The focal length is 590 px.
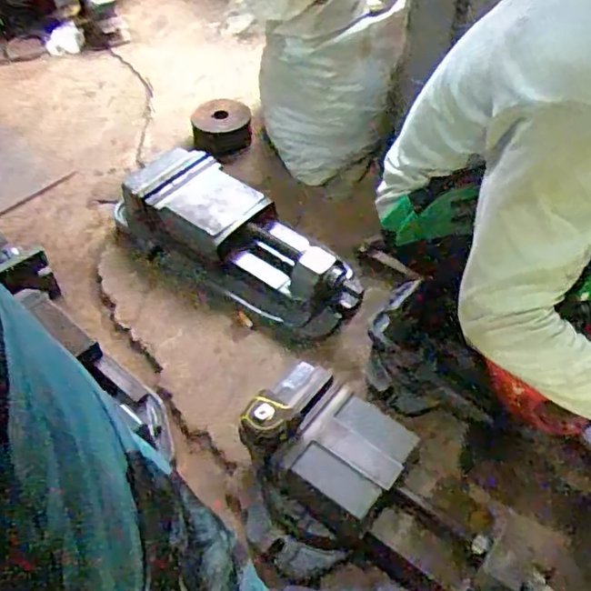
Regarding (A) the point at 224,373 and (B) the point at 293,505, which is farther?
(A) the point at 224,373

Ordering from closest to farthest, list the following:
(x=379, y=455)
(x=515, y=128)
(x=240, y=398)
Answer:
(x=515, y=128) < (x=379, y=455) < (x=240, y=398)

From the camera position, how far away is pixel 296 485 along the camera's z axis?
2.840ft

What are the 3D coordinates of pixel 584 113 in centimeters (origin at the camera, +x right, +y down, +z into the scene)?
(27.6, -17.4, 56.4)

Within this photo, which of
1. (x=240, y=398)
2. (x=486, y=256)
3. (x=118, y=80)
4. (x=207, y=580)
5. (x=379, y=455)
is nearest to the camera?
(x=207, y=580)

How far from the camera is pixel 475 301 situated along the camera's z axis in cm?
69.5

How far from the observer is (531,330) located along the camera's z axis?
26.47 inches

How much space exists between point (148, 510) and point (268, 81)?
4.282 feet

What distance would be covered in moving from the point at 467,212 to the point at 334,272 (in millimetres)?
430

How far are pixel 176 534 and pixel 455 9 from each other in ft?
3.95

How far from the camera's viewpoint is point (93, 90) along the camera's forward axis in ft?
5.88

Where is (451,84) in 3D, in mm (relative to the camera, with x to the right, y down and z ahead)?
(194, -263, 735)

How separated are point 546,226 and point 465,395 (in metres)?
0.48

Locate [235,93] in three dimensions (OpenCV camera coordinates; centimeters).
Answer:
(-21.6, -73.4, 214.1)

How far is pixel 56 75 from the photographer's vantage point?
6.065ft

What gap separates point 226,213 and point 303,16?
18.12 inches

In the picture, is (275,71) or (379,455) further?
(275,71)

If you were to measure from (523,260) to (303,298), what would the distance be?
58.5cm

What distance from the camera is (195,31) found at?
7.353ft

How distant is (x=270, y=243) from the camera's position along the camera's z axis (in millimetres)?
1228

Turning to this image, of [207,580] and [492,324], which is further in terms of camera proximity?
[492,324]

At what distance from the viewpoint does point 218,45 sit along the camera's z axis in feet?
7.01

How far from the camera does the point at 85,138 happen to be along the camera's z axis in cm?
179.5
